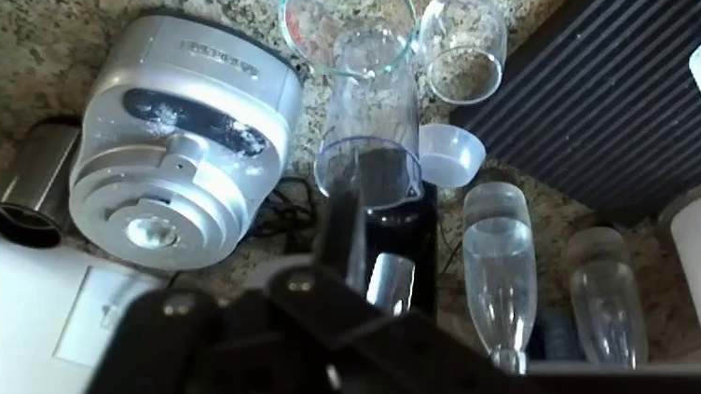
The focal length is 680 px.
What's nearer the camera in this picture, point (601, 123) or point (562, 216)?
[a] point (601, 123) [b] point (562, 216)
a
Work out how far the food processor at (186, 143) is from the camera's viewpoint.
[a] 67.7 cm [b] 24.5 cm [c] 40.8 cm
a
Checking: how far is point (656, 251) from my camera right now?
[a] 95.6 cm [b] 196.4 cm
a
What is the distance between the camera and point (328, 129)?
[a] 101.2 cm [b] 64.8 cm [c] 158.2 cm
b
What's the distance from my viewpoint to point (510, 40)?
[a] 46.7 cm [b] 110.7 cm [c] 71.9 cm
c
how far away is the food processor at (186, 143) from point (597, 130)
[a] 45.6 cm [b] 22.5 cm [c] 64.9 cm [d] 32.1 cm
a
